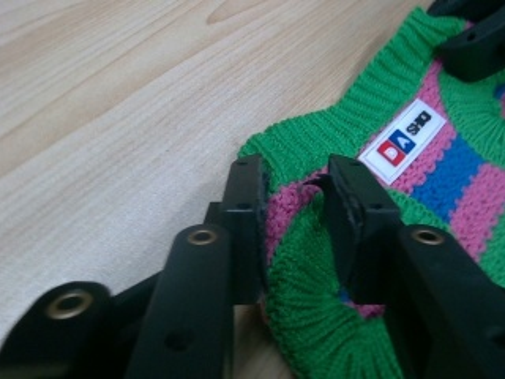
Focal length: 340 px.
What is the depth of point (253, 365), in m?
0.090
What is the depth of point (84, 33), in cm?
13.3
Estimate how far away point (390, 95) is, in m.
0.125
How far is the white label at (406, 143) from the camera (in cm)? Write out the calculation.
Physical size: about 1.4 cm
Opposite edges: (388, 125), (417, 154)
Apparent size = sqrt((417 - 388)^2 + (154 - 125)^2) = 41 px
Distance = focal length * physical size / apparent size = 340 * 1.4 / 41 = 11.6 cm
